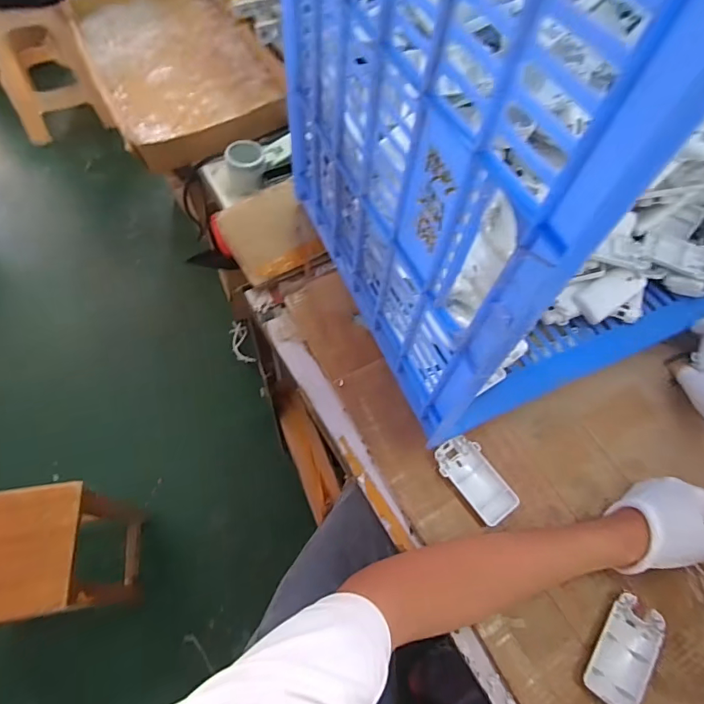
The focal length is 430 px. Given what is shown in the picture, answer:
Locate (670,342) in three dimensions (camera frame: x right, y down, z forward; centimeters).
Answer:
(40.9, -1.2, 55.9)

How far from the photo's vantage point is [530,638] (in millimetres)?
403

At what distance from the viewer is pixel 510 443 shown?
49.9 centimetres

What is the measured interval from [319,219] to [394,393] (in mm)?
250

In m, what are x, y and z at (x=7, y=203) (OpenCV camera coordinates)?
(-1.191, -0.515, 1.505)

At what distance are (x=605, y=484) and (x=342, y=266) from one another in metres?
0.395

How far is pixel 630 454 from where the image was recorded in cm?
49.3

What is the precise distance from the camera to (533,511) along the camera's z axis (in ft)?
1.525

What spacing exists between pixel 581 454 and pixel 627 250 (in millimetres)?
256

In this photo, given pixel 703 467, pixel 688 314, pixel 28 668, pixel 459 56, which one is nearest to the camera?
pixel 459 56

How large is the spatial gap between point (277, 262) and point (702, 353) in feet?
1.765

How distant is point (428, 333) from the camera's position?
408mm

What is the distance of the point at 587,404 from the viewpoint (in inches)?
20.66

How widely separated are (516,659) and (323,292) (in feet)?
1.459

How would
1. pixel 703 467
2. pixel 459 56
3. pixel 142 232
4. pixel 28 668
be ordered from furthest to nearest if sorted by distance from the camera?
pixel 142 232, pixel 28 668, pixel 703 467, pixel 459 56

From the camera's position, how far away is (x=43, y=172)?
1.552m

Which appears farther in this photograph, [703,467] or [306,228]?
[306,228]

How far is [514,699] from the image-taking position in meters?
0.388

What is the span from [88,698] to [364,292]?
124.5 cm

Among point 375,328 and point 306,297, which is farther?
point 306,297

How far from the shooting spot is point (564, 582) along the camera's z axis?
428mm

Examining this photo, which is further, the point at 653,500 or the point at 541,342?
the point at 541,342

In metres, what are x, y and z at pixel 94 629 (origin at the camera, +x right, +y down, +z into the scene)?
(-0.650, 0.699, 1.089)
